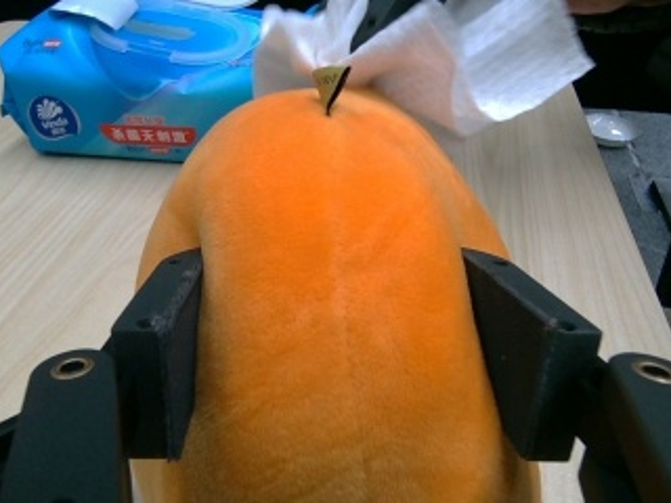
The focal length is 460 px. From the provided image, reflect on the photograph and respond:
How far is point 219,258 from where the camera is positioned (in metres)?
0.084

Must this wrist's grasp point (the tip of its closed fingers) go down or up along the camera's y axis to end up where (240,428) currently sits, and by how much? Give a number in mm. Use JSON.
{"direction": "down", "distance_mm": 21}

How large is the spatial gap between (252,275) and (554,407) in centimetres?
5.3

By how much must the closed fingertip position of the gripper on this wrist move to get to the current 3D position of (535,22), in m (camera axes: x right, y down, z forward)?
(0.060, -0.075, 0.026)

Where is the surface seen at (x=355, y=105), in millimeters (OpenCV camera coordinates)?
(4, -34, 109)

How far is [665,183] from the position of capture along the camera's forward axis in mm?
1373

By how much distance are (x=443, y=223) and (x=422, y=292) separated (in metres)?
0.018

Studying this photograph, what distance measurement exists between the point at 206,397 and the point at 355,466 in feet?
0.090

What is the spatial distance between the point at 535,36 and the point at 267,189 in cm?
10.4

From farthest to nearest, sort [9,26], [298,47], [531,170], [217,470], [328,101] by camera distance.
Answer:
[9,26], [531,170], [298,47], [328,101], [217,470]

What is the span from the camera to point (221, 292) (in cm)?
8.2

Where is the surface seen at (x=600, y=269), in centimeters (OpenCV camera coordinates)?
(12.6, 0.9, 23.0)

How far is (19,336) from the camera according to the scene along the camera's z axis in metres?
0.189

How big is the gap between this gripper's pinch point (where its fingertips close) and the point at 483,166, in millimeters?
205

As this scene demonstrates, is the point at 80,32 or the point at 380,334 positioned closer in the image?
the point at 380,334

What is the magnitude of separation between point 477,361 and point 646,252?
51.70 inches

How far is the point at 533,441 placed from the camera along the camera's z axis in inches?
2.97

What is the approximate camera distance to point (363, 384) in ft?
0.244

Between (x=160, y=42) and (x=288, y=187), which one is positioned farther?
(x=160, y=42)

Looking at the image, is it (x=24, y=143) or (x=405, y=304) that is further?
(x=24, y=143)

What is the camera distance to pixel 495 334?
85mm

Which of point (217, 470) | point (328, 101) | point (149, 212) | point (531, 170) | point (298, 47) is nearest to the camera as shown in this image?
point (217, 470)

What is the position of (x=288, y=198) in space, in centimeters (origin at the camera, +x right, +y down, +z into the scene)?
(-0.9, -1.0, 8.6)

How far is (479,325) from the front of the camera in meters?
0.090

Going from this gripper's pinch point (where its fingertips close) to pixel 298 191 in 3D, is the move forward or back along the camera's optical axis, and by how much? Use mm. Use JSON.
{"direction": "back", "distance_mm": 27}

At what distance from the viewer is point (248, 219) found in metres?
0.085

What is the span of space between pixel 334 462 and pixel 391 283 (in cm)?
3.1
